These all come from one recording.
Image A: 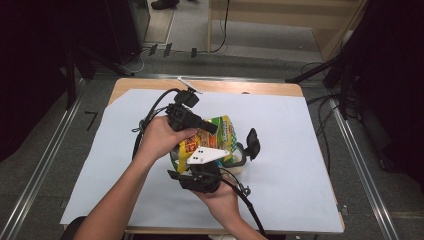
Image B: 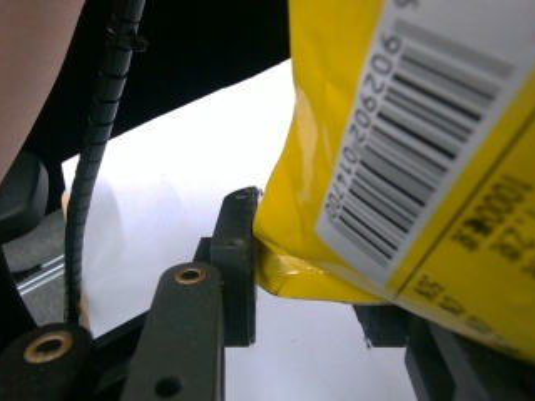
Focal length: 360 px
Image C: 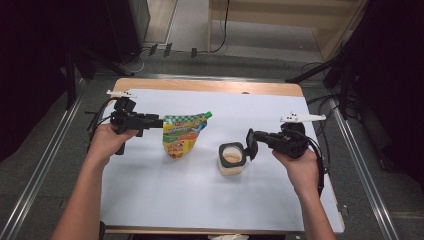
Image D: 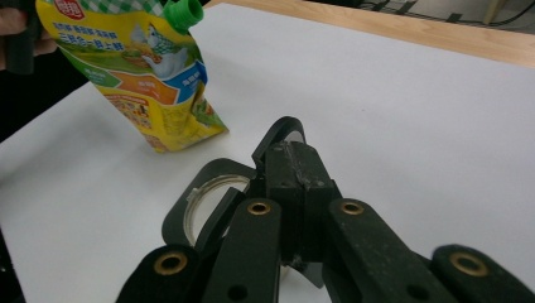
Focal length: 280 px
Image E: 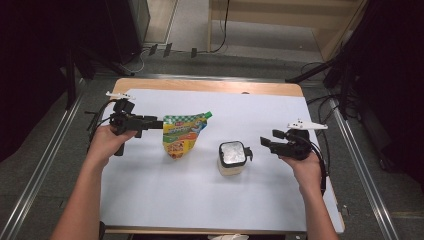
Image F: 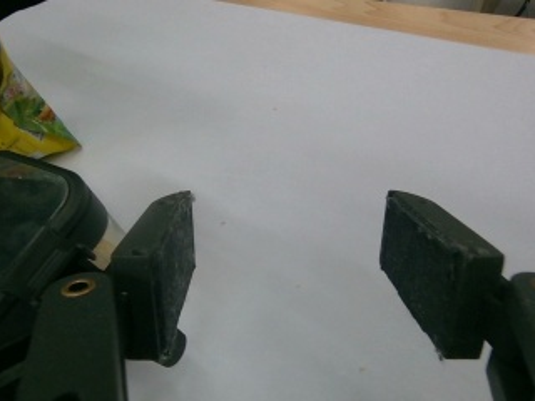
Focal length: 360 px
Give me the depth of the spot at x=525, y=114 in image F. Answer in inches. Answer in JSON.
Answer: {"value_in": 9.1}
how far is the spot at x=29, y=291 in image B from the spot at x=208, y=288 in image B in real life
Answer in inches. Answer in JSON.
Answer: {"value_in": 51.9}
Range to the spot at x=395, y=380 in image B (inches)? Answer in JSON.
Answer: {"value_in": 6.9}
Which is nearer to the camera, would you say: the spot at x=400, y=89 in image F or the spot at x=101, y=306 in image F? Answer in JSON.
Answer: {"value": "spot at x=101, y=306 in image F"}
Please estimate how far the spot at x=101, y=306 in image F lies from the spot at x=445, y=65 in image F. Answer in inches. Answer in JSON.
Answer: {"value_in": 11.5}
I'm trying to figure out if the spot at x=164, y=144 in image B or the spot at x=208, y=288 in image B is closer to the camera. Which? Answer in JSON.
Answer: {"value": "spot at x=208, y=288 in image B"}
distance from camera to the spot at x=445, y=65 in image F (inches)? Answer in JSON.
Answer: {"value_in": 10.8}
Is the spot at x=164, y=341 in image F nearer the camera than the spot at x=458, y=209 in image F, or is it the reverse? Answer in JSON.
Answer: {"value": "spot at x=164, y=341 in image F"}
